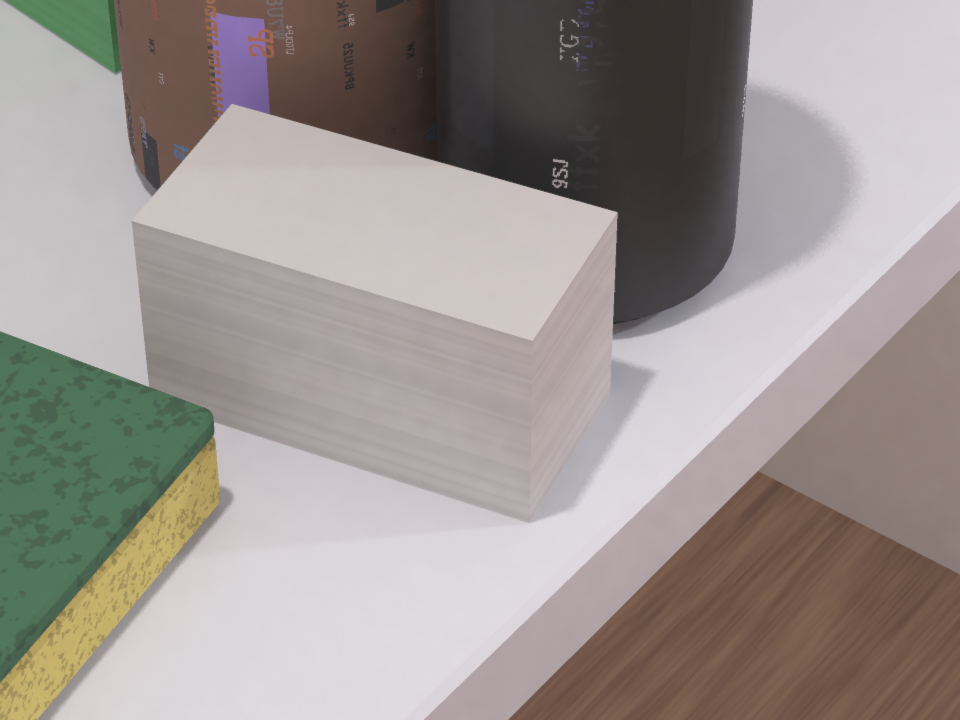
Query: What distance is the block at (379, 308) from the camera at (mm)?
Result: 582
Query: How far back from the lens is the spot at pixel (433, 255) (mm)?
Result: 588
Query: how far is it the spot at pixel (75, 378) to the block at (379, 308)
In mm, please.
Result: 67
